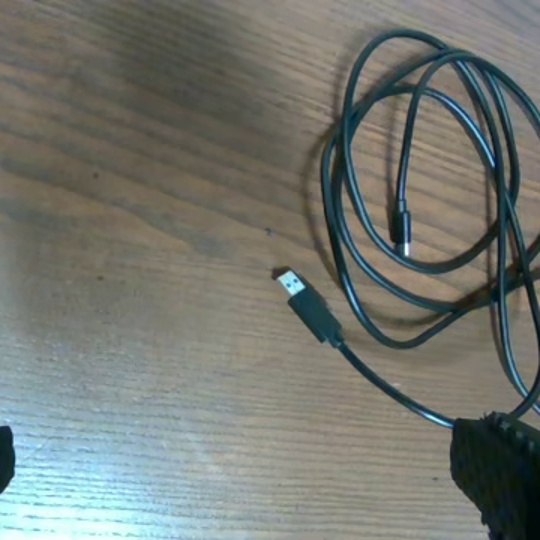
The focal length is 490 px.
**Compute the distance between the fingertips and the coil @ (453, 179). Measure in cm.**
26.1 centimeters.

